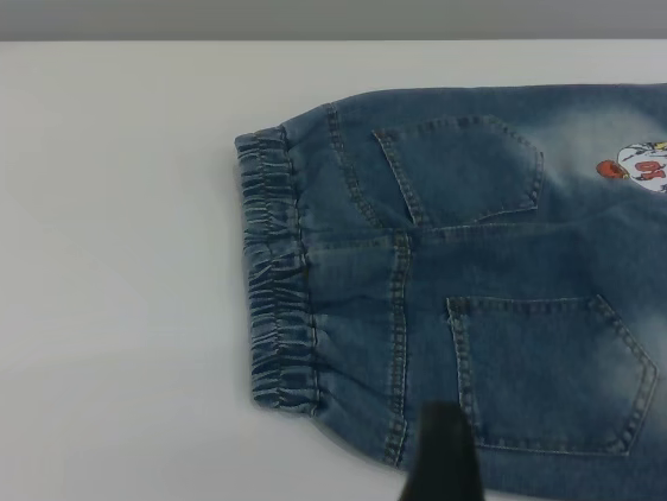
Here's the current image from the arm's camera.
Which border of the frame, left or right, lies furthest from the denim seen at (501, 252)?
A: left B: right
A
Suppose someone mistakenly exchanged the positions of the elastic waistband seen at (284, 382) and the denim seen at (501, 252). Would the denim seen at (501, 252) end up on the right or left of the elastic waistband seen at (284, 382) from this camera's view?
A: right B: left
B
